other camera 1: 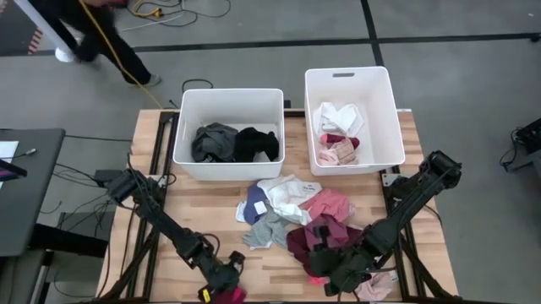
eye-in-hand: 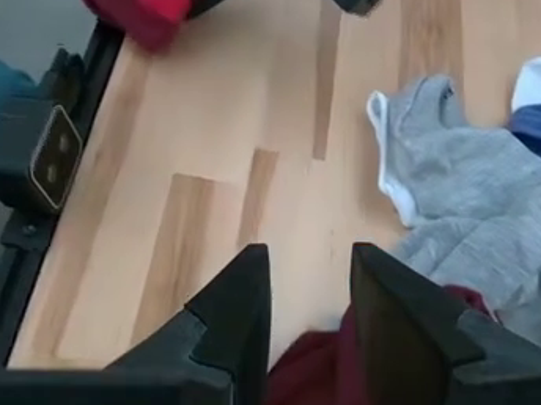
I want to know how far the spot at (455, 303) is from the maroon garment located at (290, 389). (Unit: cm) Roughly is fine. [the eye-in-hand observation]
15
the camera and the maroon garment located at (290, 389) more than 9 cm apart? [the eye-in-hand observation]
yes
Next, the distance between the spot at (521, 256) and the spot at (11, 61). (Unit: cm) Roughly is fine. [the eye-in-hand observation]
135
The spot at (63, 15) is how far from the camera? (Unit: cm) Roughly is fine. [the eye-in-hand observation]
136
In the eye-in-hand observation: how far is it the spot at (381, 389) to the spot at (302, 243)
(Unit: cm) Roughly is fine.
20
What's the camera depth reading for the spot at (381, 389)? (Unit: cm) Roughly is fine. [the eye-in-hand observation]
9
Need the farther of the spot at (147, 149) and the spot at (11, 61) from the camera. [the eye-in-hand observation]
spot at (11, 61)
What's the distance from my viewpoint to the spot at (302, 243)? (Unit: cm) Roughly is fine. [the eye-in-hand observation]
29
